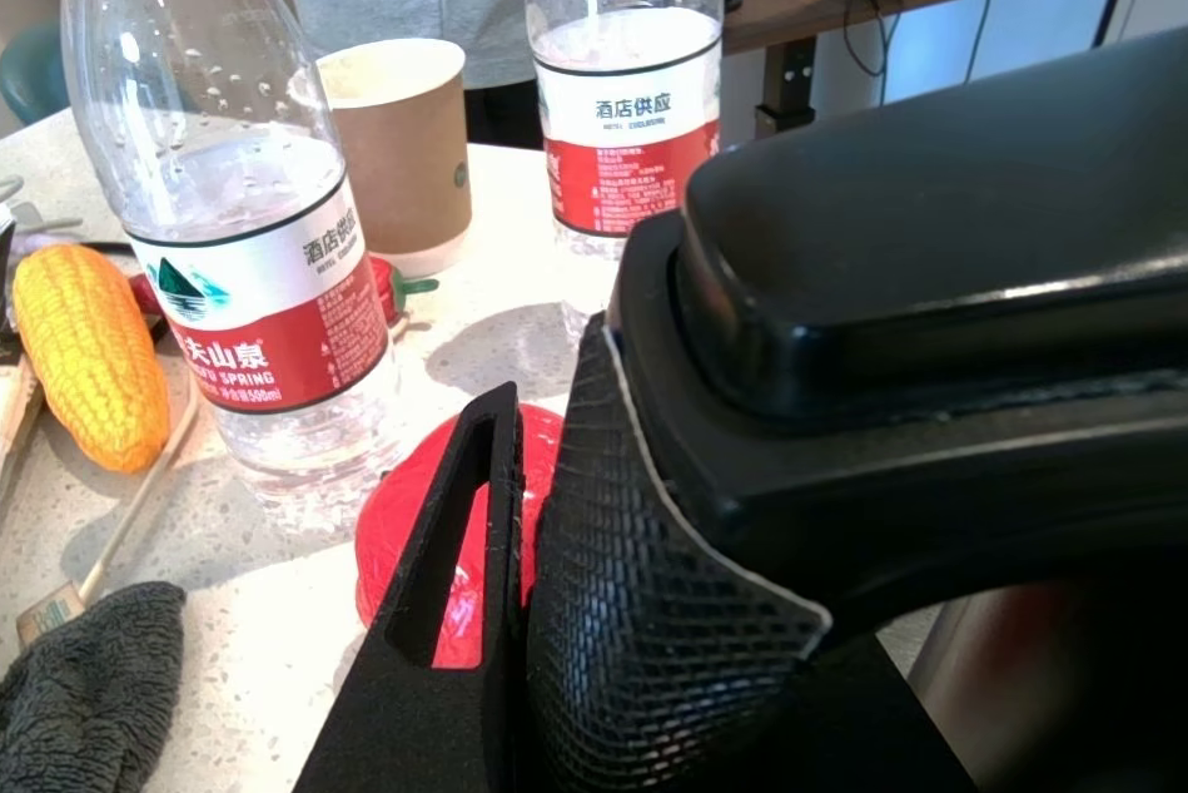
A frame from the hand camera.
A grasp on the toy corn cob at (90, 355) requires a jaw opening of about 4.7cm.
